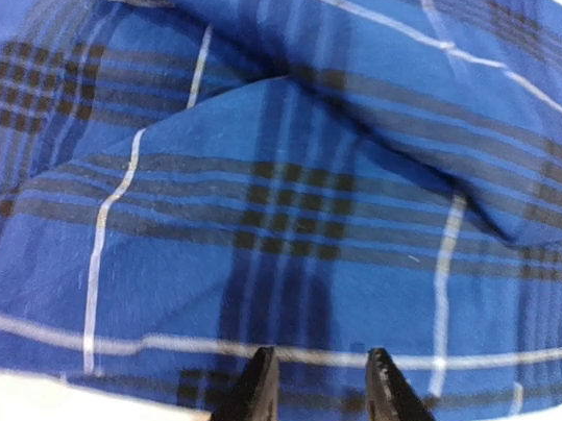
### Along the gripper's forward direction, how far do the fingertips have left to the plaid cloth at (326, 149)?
Around 5.6 cm.

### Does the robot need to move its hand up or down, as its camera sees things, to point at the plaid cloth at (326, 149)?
Up.

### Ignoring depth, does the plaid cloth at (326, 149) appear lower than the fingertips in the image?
No.

